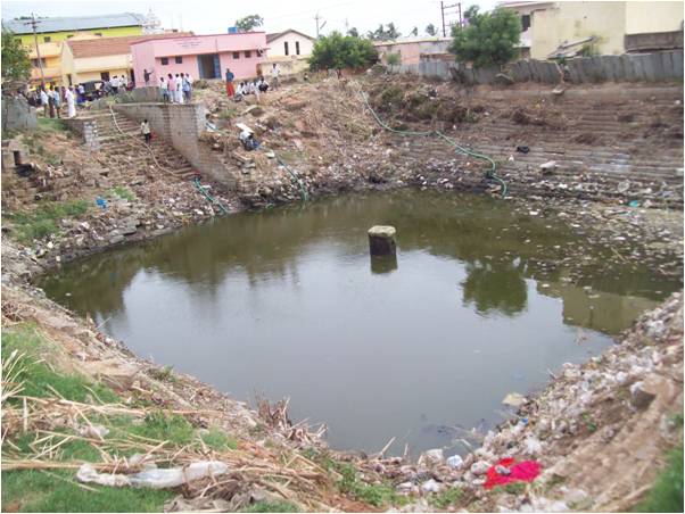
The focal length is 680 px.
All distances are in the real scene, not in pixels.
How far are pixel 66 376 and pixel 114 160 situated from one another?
41.3 ft

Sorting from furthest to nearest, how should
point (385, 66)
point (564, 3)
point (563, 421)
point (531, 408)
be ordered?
point (385, 66), point (564, 3), point (531, 408), point (563, 421)

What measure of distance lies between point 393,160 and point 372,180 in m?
1.03

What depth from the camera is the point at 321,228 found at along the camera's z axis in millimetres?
15797

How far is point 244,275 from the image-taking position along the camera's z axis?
12.9 meters

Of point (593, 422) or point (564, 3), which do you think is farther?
point (564, 3)

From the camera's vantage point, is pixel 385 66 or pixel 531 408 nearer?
pixel 531 408

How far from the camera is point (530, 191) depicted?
15789mm

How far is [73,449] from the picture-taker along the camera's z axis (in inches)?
193

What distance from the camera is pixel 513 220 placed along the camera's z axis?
47.3 feet

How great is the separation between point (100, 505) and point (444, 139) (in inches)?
634

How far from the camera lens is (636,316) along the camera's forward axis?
923 cm

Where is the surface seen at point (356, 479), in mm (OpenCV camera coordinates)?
(118, 1852, 5645)

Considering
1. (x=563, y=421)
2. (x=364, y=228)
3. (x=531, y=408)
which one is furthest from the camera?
(x=364, y=228)

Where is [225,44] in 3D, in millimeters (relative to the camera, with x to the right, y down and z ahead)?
(-4697, -8546, 27297)

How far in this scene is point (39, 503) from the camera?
4199mm

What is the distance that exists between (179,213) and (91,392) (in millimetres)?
11087

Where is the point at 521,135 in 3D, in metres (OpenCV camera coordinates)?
(4.60, -3.11, 17.39)

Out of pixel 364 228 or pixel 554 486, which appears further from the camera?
pixel 364 228

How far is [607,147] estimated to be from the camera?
15430 mm

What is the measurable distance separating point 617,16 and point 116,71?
2421cm

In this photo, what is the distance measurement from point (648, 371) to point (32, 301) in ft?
27.4

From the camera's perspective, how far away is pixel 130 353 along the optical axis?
9367 millimetres
